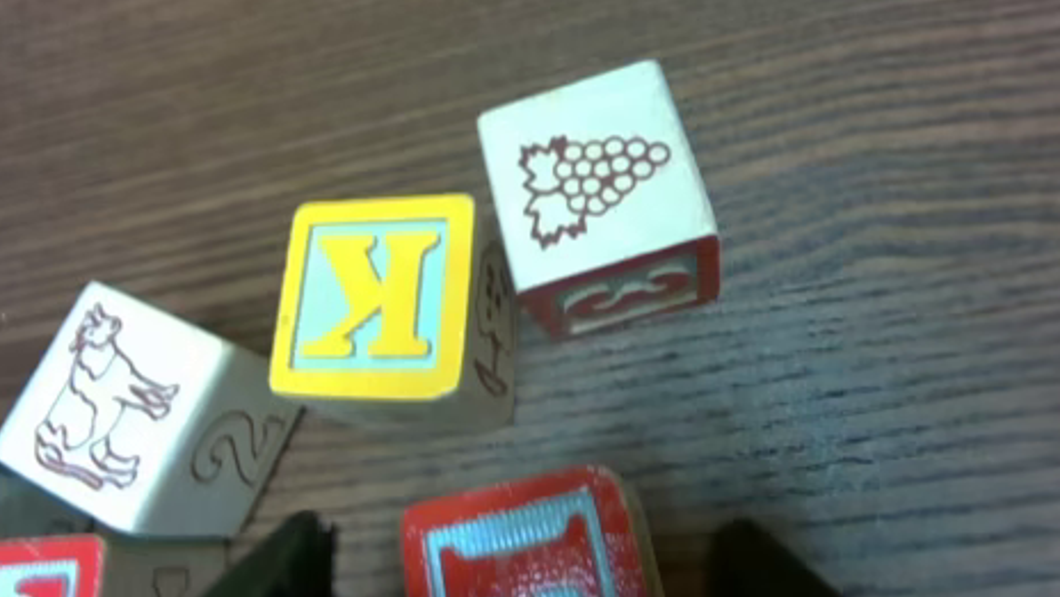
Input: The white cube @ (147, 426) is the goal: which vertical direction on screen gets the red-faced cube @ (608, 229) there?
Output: down
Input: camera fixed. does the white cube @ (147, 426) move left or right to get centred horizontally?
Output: right
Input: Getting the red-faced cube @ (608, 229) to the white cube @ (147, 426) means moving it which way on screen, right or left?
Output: left
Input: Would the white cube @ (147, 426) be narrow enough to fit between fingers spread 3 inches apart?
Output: yes
